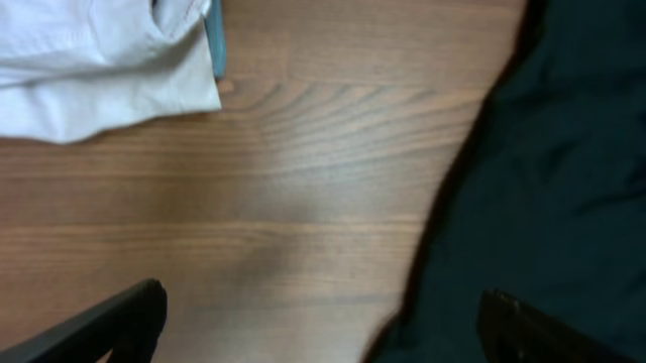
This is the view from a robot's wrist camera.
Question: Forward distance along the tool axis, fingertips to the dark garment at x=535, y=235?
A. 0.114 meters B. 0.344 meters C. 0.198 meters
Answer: C.

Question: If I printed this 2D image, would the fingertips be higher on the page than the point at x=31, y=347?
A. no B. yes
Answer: B.

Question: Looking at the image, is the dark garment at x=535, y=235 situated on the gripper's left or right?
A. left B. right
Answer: B.

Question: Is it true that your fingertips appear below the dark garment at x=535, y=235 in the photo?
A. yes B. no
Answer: A.

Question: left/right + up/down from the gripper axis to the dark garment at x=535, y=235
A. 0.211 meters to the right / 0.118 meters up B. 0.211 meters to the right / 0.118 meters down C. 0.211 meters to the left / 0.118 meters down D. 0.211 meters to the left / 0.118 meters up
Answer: B.

